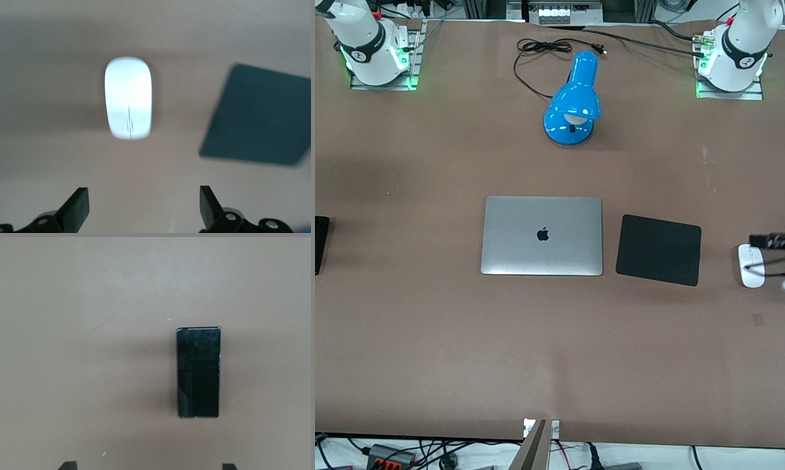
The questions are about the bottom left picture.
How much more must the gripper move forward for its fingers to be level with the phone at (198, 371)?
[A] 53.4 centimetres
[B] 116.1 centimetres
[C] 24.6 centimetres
[C]
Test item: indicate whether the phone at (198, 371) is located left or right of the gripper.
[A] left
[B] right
[B]
